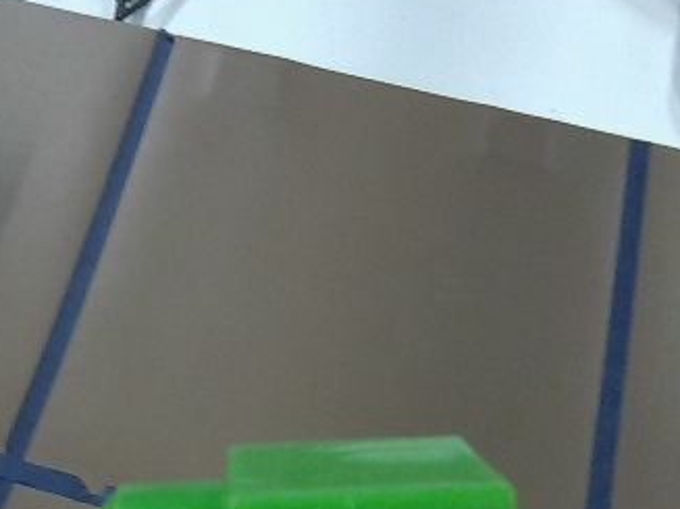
Input: Give me the range from the camera to the point at x=414, y=316.
A. 0.646 meters
B. 0.438 meters
Output: B. 0.438 meters
Input: Is the point at x=543, y=304 at less than 0.25 meters from the camera?
A. No
B. Yes
Output: A. No
Input: Could you estimate how far the point at x=40, y=441 is from the camera?
A. 1.761 meters
B. 0.393 meters
C. 0.832 meters
D. 3.731 meters
Output: B. 0.393 meters
Input: what is distance of the point at x=200, y=433 to the camera
A. 2.675 meters
B. 1.422 meters
C. 0.402 meters
D. 0.756 meters
Output: C. 0.402 meters
Input: how far away is the point at x=550, y=258 from the camera in this shot
A. 0.847 meters
B. 0.249 meters
C. 0.135 meters
D. 0.460 meters
Output: D. 0.460 meters
Input: Guess how far the point at x=572, y=381 is from the lens.
A. 0.246 meters
B. 0.431 meters
Output: B. 0.431 meters
